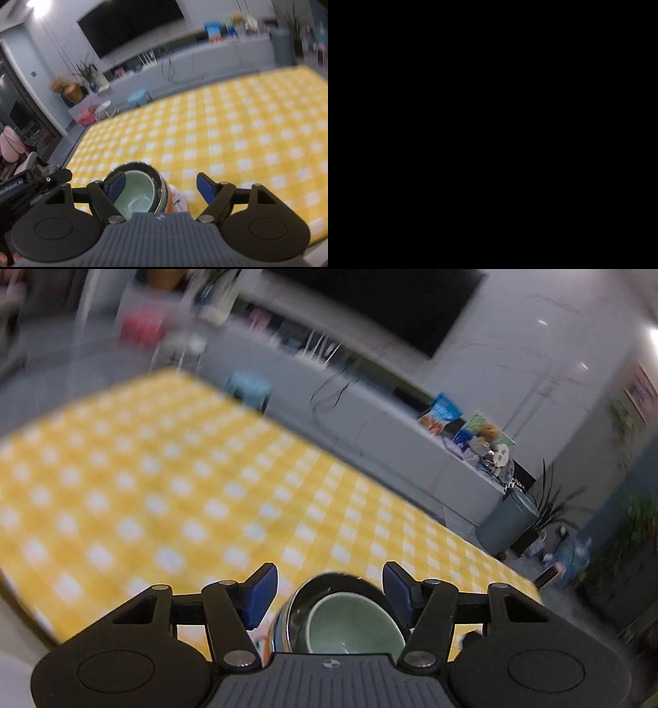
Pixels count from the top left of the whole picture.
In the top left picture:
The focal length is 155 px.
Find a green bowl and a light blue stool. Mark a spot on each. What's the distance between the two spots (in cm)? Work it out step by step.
Green bowl: pixel (136, 193), depth ≈ 23.7 cm
Light blue stool: pixel (139, 96), depth ≈ 147.4 cm
Gap across the image ≈ 53.2 cm
Depth gap = 147.4 - 23.7 = 123.7 cm
Total distance = sqrt(gap across the image^2 + depth gap^2) = sqrt(53.2^2 + 123.7^2) = 134.7 cm
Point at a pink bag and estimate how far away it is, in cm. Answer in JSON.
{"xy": [86, 119], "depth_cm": 192.1}
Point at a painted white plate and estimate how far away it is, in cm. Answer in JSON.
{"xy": [177, 198], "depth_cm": 27.5}
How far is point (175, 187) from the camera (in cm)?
31.7
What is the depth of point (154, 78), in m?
1.642
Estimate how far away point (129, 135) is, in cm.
54.4
